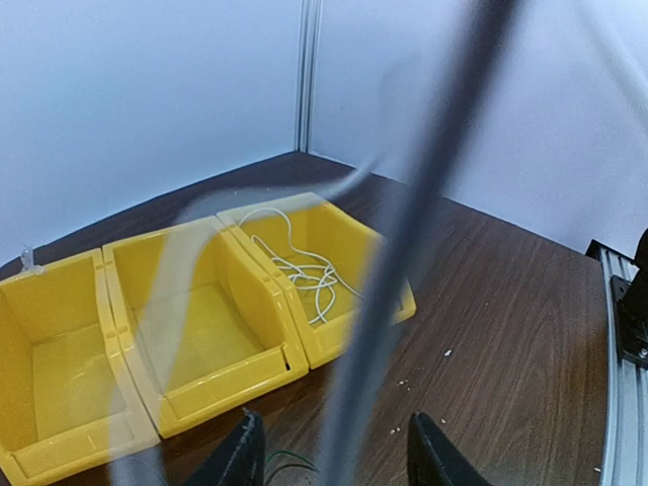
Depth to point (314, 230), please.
394 millimetres

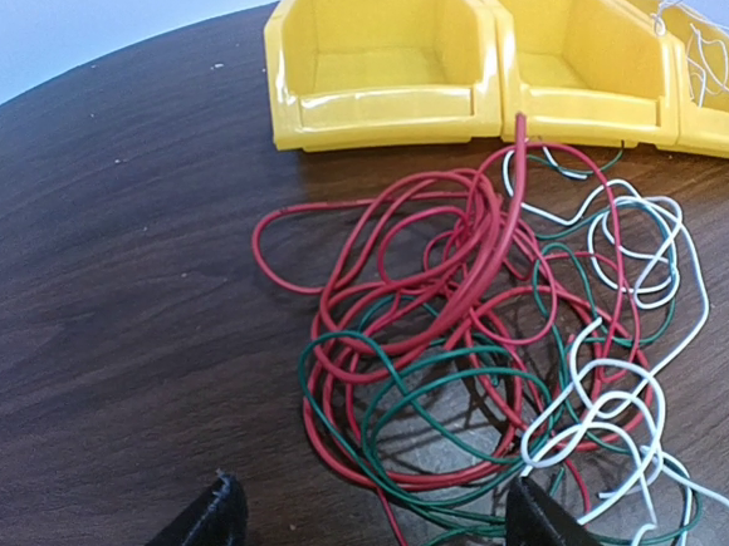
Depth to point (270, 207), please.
222 millimetres

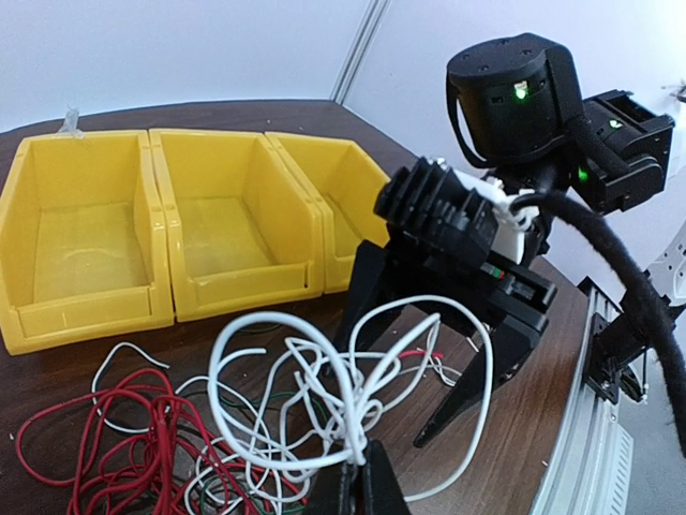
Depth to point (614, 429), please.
338 millimetres

